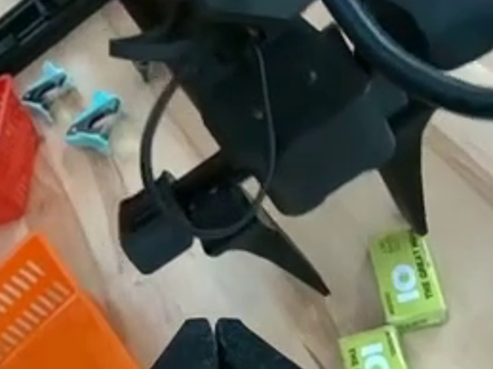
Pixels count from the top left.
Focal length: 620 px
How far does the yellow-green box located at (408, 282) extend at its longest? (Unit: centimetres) 5.1
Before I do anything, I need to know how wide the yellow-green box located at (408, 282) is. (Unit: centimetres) 2.8
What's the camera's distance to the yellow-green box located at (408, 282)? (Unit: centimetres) 30.7
